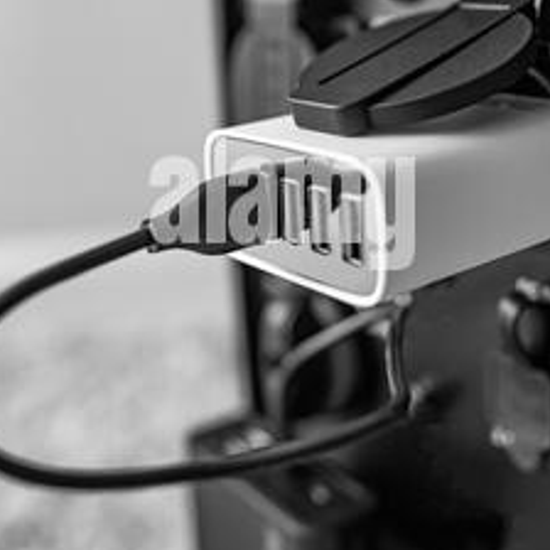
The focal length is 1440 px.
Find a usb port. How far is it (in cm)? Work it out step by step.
Position in the image: (352, 229)
Endpoints: (349, 195), (352, 263)
Apparent size = sqrt((352 - 349)^2 + (263 - 195)^2) = 68 px
Actual size: about 1.2 cm
Depth = focal length * actual size / apparent size = 1440 * 1.2 / 68 = 25.4 cm
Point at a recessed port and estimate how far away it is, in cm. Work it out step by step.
Position in the image: (320, 219)
Endpoints: (317, 185), (322, 254)
Apparent size = sqrt((322 - 317)^2 + (254 - 185)^2) = 69 px
Actual size: about 1.3 cm
Depth = focal length * actual size / apparent size = 1440 * 1.3 / 69 = 27.1 cm
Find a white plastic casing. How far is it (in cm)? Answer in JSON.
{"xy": [433, 190], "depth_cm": 26.5}
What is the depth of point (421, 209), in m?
0.263
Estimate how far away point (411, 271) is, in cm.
26.2
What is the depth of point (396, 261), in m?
0.259
